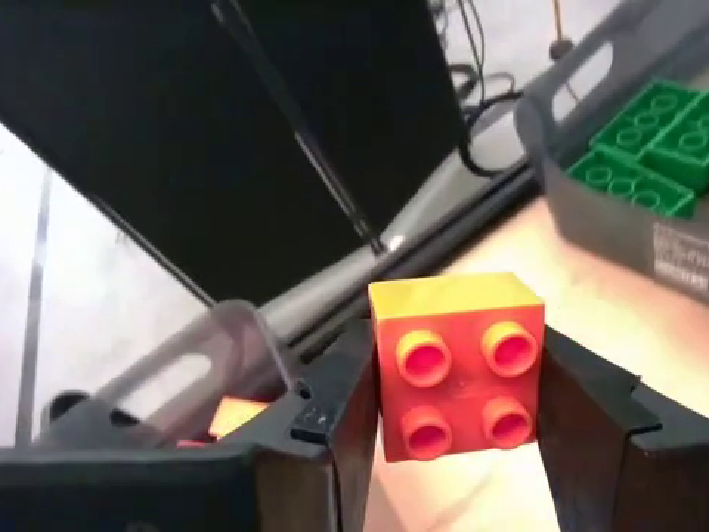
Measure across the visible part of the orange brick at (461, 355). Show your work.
Physical size ≈ 3.7 cm
Edges: (454, 276), (471, 451)
Size in the image = √((471 - 454)² + (451 - 276)²) = 176 px
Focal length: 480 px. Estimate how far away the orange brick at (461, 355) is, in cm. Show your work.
Distance from the camera = focal length · physical size / size in the image = 480 · 3.7 / 176 = 10.1 cm
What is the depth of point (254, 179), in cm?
131.5
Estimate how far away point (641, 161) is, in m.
0.27
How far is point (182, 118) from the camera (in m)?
1.15
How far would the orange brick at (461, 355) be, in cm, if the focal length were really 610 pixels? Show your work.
Distance from the camera = focal length · physical size / size in the image = 610 · 3.7 / 176 = 12.8 cm
